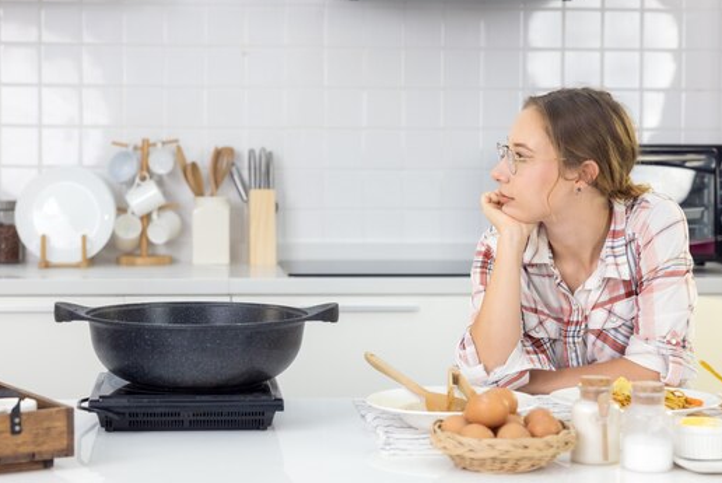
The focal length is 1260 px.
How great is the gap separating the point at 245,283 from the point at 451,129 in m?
1.08

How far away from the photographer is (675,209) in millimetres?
2416

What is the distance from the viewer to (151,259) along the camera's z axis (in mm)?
3955

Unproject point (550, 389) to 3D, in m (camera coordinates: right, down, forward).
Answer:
(0.35, 0.27, 2.31)

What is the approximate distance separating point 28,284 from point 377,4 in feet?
4.90

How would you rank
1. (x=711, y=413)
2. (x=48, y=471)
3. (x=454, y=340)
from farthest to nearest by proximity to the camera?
(x=454, y=340) → (x=711, y=413) → (x=48, y=471)

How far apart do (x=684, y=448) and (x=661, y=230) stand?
74cm

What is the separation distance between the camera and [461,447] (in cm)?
162

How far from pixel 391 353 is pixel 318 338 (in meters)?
0.21

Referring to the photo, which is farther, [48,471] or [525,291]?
[525,291]

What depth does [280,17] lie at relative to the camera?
4123 mm

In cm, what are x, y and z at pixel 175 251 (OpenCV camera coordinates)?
(-61, 3, 413)

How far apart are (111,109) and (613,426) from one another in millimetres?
2716

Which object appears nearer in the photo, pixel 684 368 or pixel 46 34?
pixel 684 368

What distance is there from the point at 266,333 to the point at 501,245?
611 mm

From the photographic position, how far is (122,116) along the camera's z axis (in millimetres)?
4089

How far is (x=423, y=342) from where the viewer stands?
354 centimetres

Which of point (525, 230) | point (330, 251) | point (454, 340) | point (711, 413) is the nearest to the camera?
point (711, 413)

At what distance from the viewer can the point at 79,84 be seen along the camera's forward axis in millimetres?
4071

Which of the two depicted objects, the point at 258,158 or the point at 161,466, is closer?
the point at 161,466

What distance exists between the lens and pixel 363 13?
4.14 m

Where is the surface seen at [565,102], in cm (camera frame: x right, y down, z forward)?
(38, -26, 236)

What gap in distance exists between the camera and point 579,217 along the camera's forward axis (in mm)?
2395
